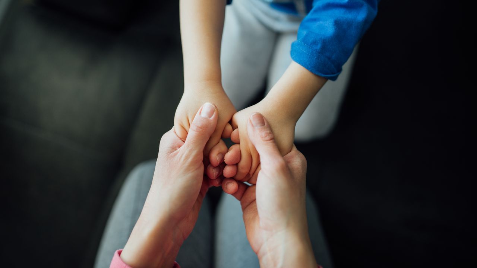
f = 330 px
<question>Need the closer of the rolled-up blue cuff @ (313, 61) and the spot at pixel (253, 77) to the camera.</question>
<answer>rolled-up blue cuff @ (313, 61)</answer>
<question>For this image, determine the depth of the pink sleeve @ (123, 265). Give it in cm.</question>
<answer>37.3</answer>
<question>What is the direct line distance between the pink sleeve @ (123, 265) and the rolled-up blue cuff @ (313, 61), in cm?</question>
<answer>34.1</answer>
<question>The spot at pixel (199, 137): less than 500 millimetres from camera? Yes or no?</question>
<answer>yes</answer>
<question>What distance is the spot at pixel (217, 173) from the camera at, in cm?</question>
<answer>44.5</answer>
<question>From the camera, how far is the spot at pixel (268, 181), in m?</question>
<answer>0.395</answer>
